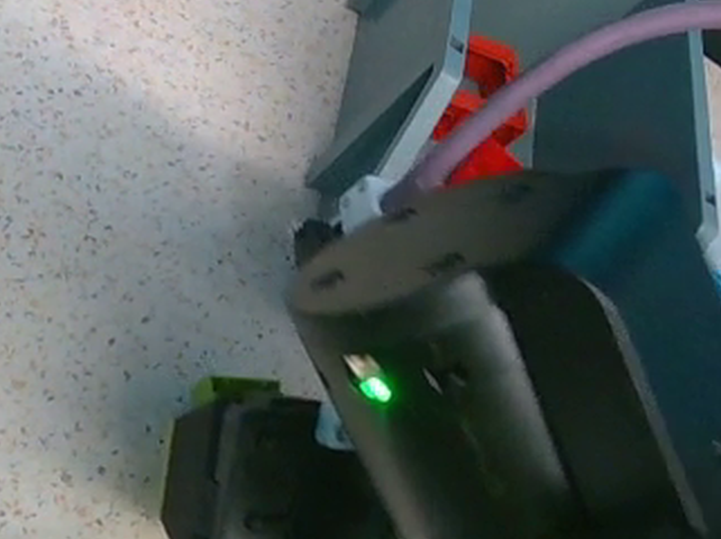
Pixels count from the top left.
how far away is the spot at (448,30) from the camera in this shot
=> 36.1 cm.
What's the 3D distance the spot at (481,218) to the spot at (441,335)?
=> 2.9 cm.
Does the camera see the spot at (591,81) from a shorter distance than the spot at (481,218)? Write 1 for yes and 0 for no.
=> 0
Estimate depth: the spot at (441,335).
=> 14.3 cm.
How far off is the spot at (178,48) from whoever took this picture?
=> 43.6 cm.
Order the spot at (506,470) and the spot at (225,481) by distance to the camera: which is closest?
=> The spot at (506,470).
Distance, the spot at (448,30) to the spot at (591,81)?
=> 19.8 cm.
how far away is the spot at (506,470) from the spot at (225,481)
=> 10.9 cm.
